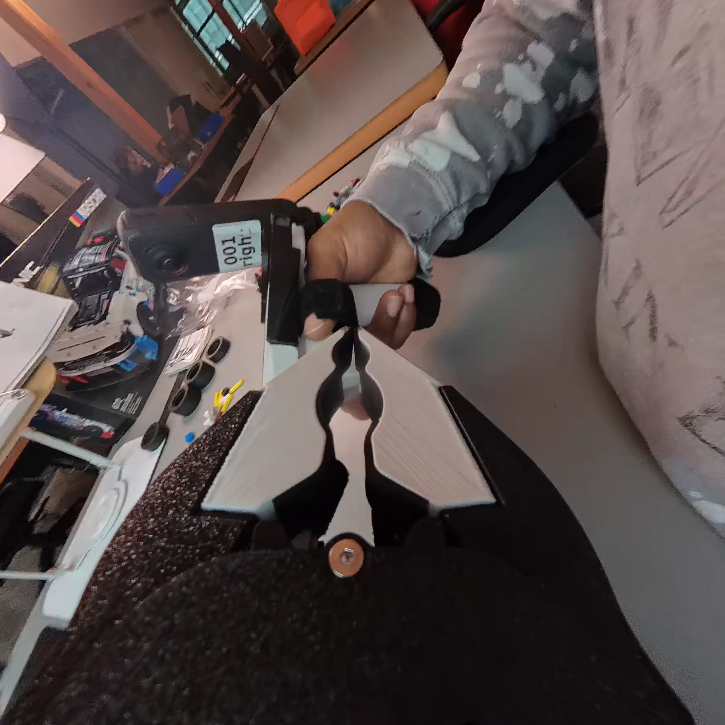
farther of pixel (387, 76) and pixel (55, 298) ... Pixel (387, 76)
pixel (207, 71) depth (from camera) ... 4.287 metres
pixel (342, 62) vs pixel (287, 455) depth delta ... 0.864 metres
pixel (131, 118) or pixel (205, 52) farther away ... Pixel (205, 52)
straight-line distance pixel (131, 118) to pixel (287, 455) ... 4.714 metres
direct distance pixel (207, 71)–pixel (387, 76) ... 5.575 metres
